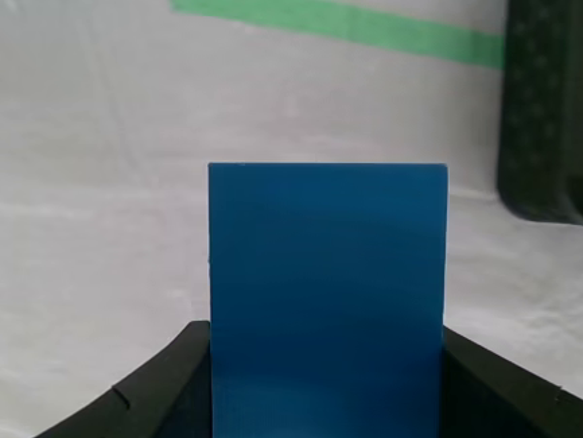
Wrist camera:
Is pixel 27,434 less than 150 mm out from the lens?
No
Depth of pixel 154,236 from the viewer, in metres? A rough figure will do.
Roughly 0.26 m
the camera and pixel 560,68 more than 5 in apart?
Yes
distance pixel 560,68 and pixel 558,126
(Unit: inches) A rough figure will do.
Roughly 1 in
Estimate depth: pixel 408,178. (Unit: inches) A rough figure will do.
Roughly 4 in
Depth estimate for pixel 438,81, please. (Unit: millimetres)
Roughly 302 mm
